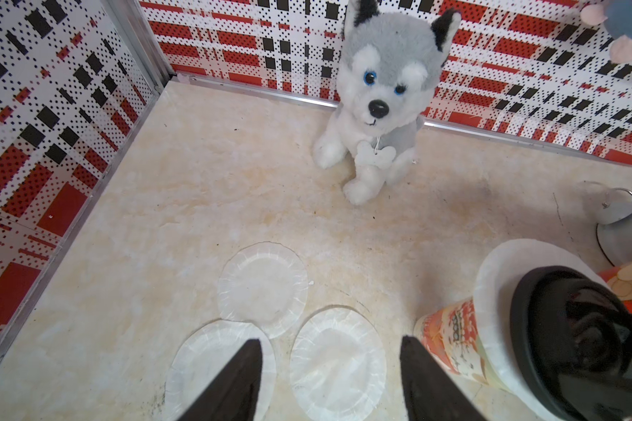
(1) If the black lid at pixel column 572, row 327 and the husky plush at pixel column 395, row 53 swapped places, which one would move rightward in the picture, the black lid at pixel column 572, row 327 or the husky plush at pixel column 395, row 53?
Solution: the husky plush
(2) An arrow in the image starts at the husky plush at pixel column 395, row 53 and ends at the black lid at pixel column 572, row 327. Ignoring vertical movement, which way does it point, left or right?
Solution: right
